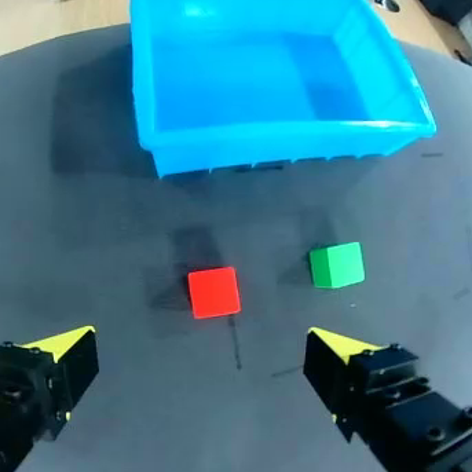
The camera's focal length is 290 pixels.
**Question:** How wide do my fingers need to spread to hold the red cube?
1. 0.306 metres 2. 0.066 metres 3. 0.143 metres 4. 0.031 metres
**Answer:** 4.

